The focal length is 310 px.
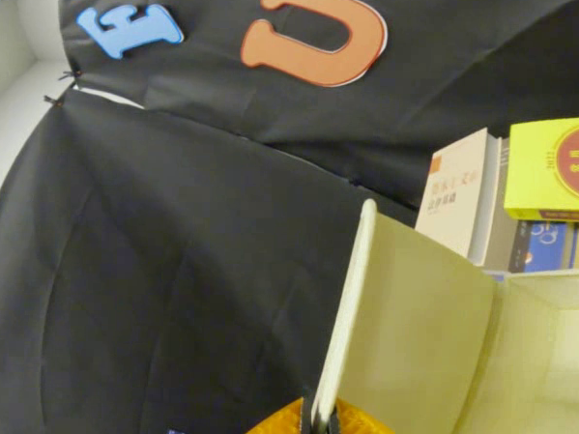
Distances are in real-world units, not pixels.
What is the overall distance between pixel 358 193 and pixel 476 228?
0.517 metres

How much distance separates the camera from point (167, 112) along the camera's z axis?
0.959 metres

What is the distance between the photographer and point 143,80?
0.842 m

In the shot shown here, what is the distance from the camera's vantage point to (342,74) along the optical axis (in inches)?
24.33

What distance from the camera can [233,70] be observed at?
2.348 feet

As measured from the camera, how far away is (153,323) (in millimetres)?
799

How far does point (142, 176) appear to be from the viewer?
0.887 m

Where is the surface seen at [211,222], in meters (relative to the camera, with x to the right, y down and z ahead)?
(-0.224, 0.014, 0.873)

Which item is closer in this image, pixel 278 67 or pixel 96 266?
pixel 278 67

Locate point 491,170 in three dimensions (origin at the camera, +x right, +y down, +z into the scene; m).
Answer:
(0.325, -0.102, 0.431)

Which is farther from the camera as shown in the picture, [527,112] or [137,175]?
[137,175]

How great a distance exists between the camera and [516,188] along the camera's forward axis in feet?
1.175

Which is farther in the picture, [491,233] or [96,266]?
[96,266]

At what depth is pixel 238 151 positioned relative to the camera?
3.009 feet

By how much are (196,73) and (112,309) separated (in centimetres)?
81.1

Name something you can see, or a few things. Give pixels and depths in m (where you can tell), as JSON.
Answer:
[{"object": "storage box", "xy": [569, 372]}, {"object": "black cloth wall", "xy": [163, 295], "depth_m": 0.823}]

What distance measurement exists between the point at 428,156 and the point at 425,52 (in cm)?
33.3

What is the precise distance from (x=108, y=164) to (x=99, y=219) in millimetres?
207
